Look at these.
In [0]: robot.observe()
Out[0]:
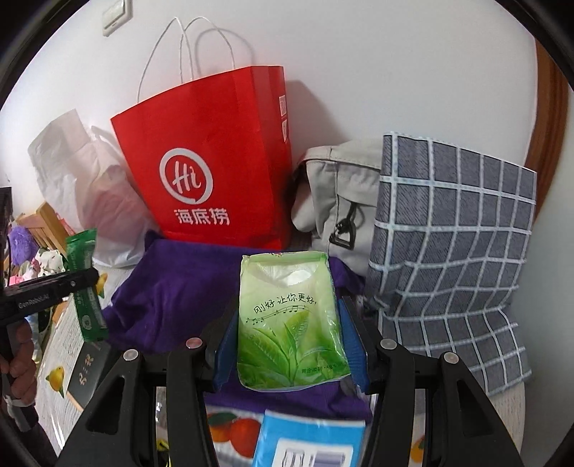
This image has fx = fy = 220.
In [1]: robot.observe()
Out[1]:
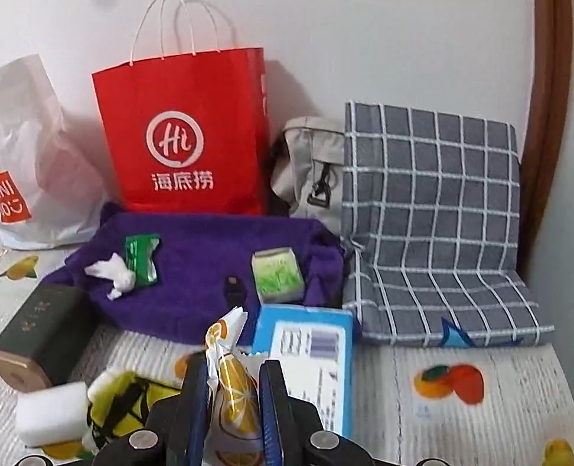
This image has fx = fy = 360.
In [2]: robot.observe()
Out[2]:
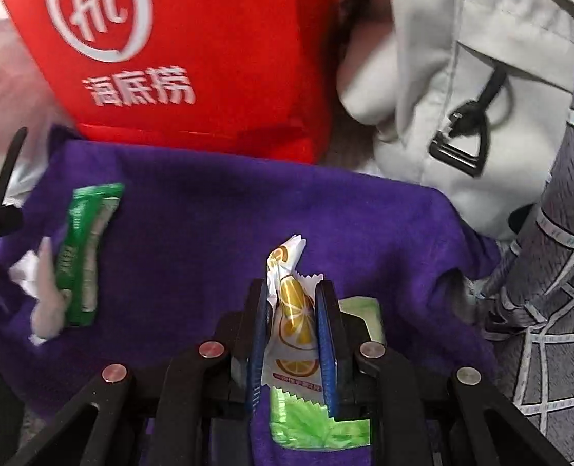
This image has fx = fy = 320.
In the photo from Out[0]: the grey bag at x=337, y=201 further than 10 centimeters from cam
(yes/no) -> yes
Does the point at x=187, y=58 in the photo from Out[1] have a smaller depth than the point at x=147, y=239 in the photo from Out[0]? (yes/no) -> no
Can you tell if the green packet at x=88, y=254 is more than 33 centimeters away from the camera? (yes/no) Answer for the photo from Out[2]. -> no
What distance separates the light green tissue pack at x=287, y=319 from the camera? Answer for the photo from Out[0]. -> 10.2 centimeters
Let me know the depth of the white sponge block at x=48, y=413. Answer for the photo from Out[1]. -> 24.5 centimeters
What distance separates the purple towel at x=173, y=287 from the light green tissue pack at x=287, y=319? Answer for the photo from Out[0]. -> 28.9 centimeters
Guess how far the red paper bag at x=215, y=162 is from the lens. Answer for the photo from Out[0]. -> 23.4 centimeters
